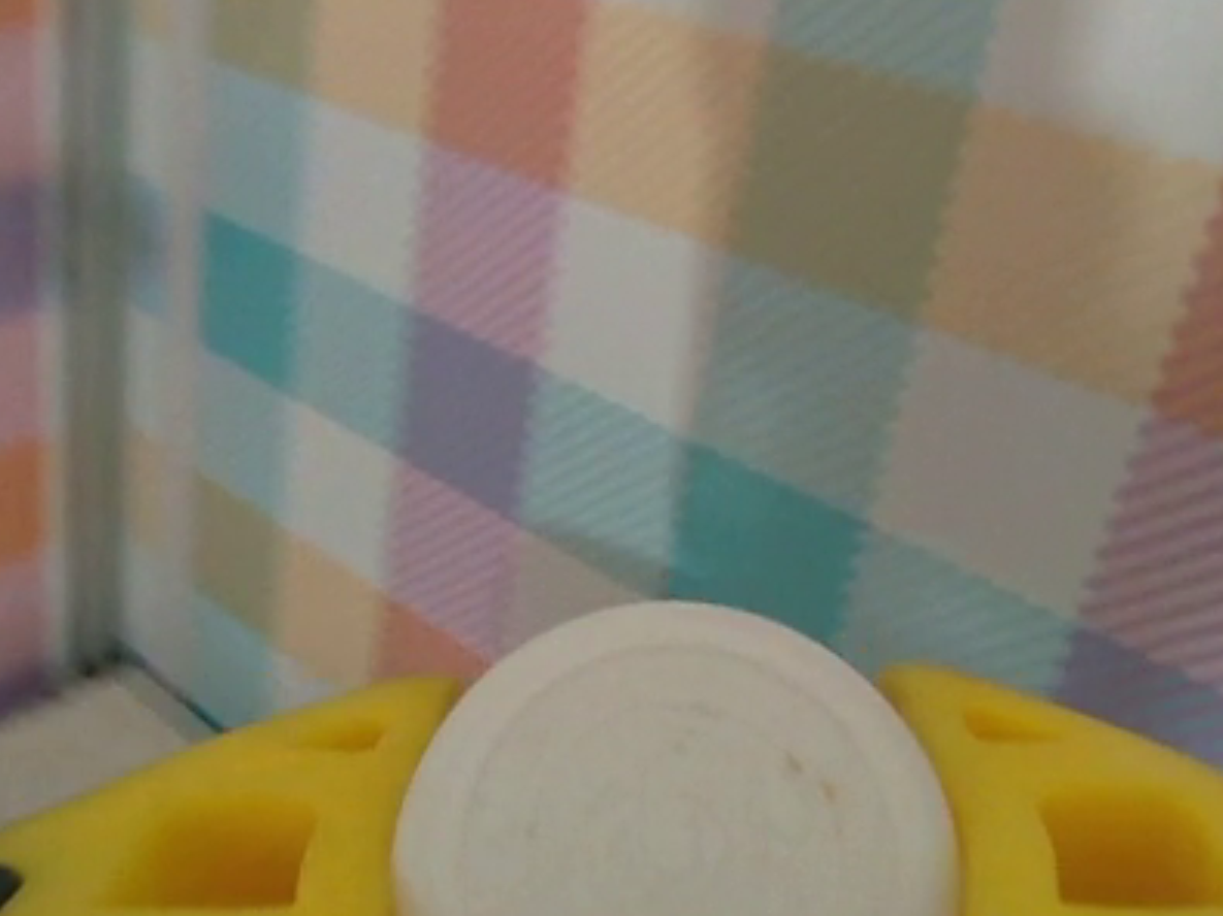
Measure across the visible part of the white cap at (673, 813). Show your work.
Real size ≈ 3.1 cm
Edges: (400, 813), (945, 813)
Size in pixels = 945 - 400 = 545 px
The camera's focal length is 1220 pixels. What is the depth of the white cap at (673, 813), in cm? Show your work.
Depth = focal length · real size / size in pixels = 1220 · 3.1 / 545 = 6.9 cm
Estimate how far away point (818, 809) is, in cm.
6.6
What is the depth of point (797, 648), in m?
0.07
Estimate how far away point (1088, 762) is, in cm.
7.4
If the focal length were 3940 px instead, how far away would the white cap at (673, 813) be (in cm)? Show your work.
Depth = focal length · real size / size in pixels = 3940 · 3.1 / 545 = 22.4 cm
